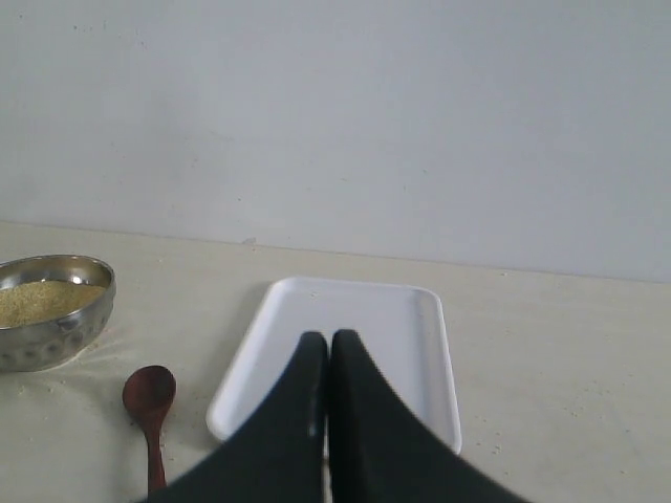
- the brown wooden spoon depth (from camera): 42.5 cm
